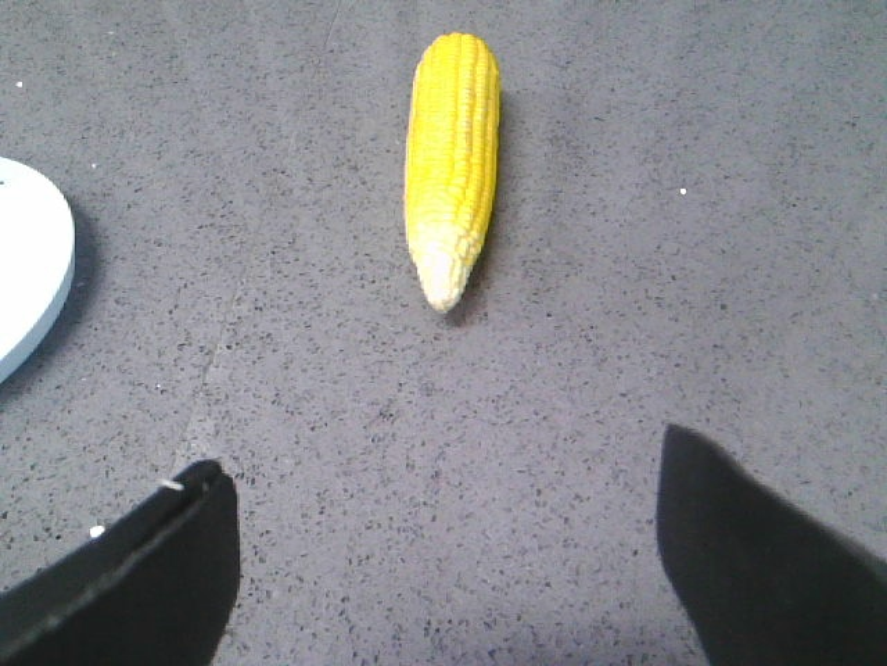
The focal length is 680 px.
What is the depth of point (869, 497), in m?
0.270
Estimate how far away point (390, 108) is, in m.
0.429
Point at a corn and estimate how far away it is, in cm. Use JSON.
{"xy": [453, 114], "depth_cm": 35.0}
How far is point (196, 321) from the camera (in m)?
0.329
